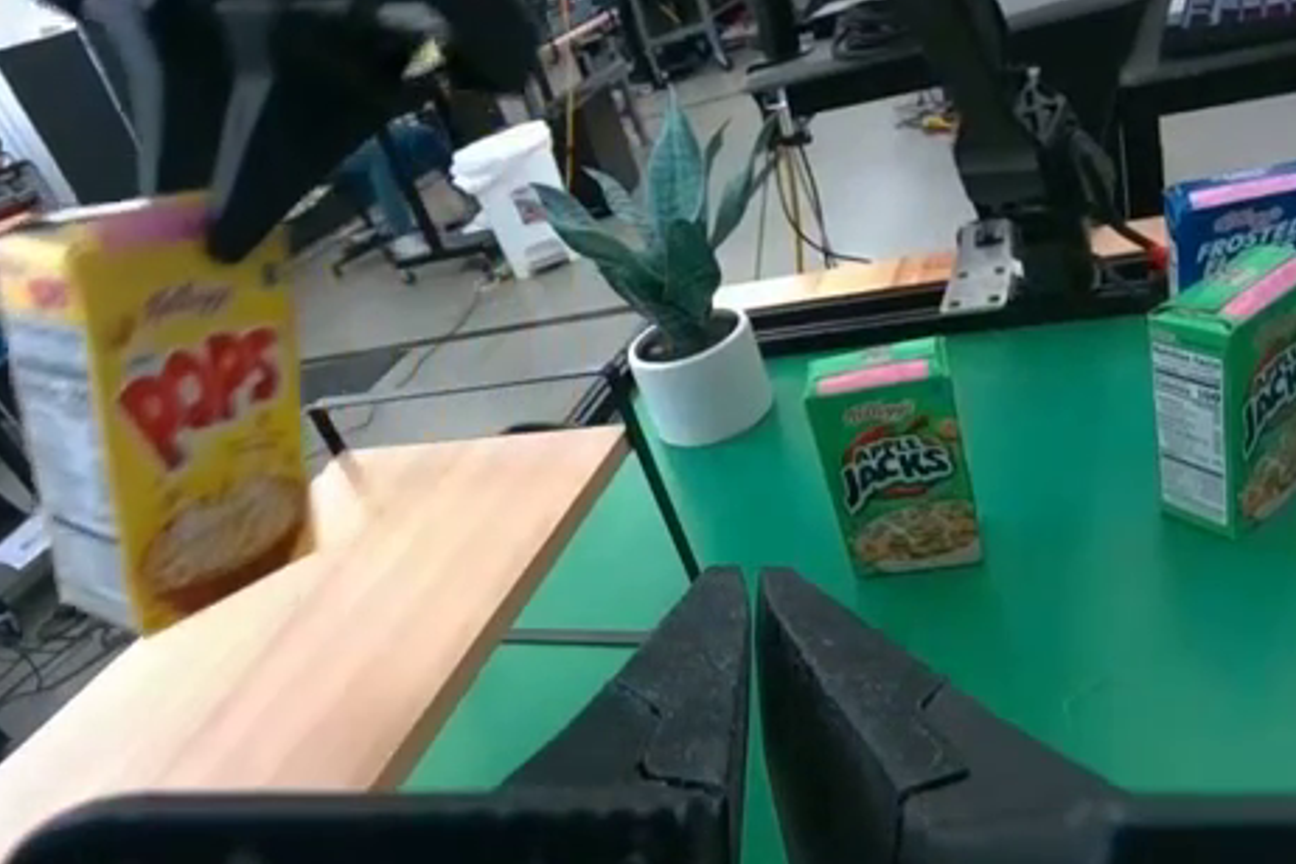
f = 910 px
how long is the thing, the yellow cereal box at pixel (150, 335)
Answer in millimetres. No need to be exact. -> 130 mm
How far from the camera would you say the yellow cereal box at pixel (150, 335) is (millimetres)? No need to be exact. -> 265 mm
